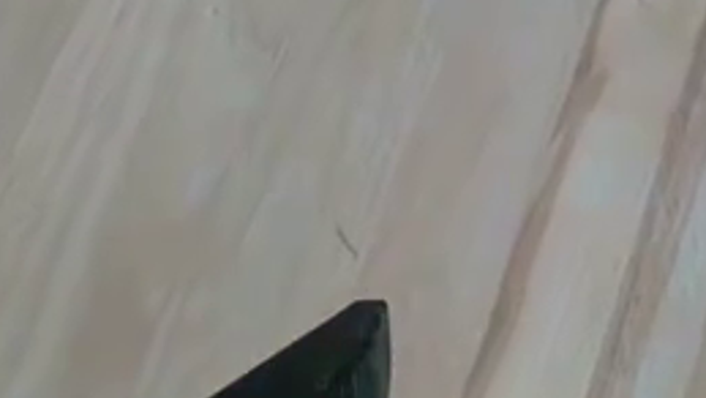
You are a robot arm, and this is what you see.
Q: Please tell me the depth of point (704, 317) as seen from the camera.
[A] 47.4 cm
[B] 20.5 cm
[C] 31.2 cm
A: C
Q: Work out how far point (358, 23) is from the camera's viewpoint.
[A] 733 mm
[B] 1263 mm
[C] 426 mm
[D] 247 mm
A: D
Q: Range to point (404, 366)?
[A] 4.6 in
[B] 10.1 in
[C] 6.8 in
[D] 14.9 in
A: B
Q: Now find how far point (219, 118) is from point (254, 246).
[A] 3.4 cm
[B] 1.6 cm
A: A
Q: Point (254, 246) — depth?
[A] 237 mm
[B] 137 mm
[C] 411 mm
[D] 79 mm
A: A
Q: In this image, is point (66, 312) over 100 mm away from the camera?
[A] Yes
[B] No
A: A
